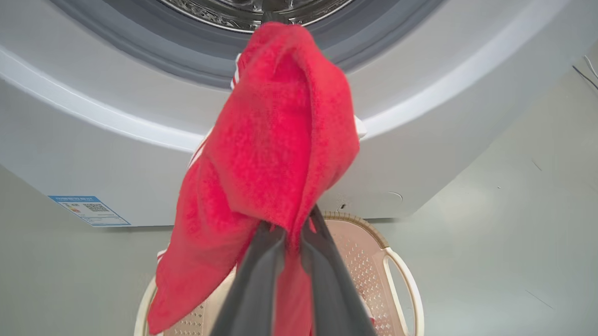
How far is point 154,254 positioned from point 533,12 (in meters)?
0.515

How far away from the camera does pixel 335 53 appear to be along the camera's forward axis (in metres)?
0.200

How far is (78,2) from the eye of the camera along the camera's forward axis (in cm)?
15.5

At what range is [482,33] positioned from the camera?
178 mm

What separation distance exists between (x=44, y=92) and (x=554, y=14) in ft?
1.290

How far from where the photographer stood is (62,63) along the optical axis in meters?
0.190

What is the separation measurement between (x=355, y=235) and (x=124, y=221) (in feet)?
1.206

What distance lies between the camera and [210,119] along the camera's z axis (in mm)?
249

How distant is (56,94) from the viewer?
201 millimetres

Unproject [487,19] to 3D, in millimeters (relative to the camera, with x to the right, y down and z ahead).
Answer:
(136, -107, 171)

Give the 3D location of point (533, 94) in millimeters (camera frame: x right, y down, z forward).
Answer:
(222, -70, 223)

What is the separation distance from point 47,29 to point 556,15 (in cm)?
36.0

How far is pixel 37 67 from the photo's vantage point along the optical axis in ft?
0.620

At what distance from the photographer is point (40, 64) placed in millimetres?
188

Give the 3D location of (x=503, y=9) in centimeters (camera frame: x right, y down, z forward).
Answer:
(14.3, -11.1, 16.5)

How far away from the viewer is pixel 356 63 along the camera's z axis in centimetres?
20.8
